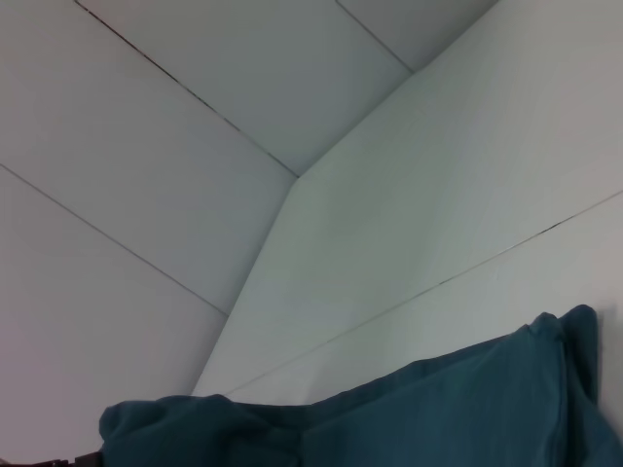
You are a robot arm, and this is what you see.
For the spot at pixel (97, 279) versus the spot at pixel (346, 285), the deeper object is the spot at pixel (97, 279).
Of the spot at pixel (357, 222) and the spot at pixel (171, 248), nearest the camera position is the spot at pixel (357, 222).
In camera coordinates, the spot at pixel (388, 157) has a depth of 90.3 cm.
